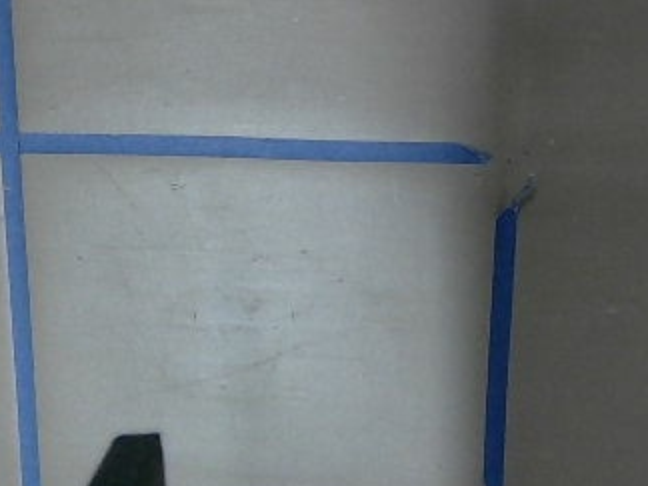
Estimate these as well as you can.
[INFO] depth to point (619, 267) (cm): 44.0
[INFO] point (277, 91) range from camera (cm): 43.2
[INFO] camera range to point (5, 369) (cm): 49.2
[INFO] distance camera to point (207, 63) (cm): 43.1
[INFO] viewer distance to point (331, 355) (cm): 46.9
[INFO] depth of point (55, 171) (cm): 45.6
